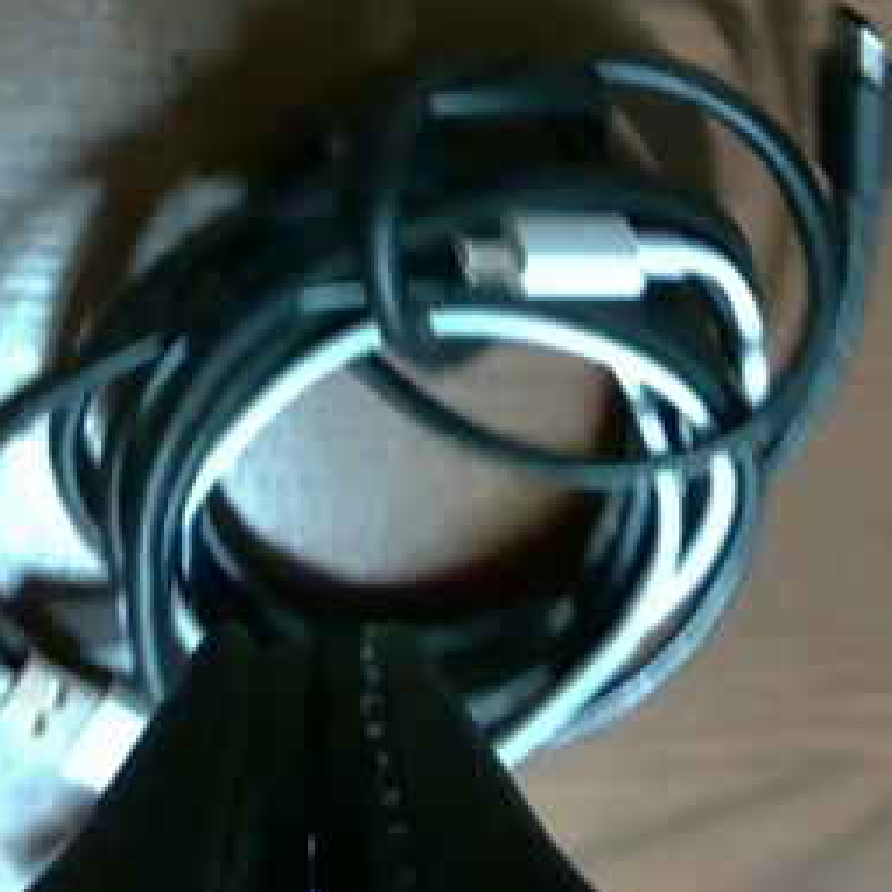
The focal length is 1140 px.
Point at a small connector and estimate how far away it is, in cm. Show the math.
Pixel: (75, 718)
Opposite edges: (46, 756), (92, 682)
Apparent size = sqrt((92 - 46)^2 + (756 - 682)^2) = 87 px
Real size ≈ 1.3 cm
Depth = focal length * real size / apparent size = 1140 * 1.3 / 87 = 17.0 cm
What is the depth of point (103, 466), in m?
0.152
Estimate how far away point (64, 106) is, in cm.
13.9
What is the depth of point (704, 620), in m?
0.177
